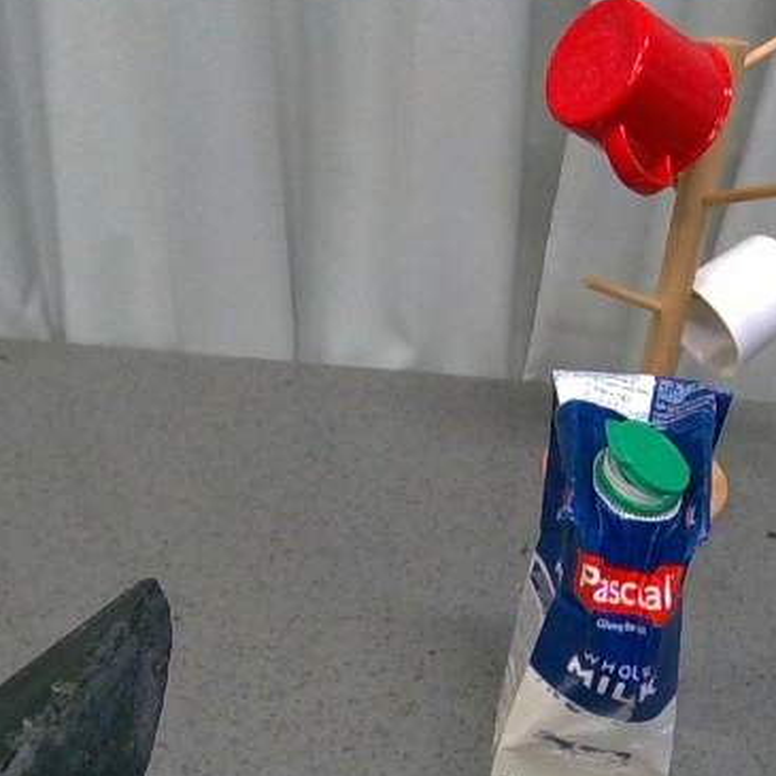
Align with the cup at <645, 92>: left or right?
Right.

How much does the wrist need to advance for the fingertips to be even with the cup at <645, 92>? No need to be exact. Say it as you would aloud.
Thirty-five centimetres.

